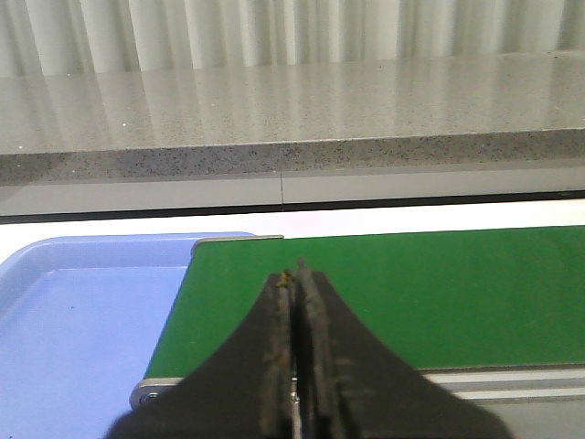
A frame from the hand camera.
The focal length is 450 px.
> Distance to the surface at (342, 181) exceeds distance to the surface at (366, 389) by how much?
50.1cm.
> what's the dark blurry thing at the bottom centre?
It looks like the robot's own gripper, out of focus.
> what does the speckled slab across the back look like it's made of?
Granite or similar stone
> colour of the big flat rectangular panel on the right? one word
Green
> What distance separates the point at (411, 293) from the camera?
30.6cm.
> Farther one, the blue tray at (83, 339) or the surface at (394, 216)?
The surface at (394, 216).
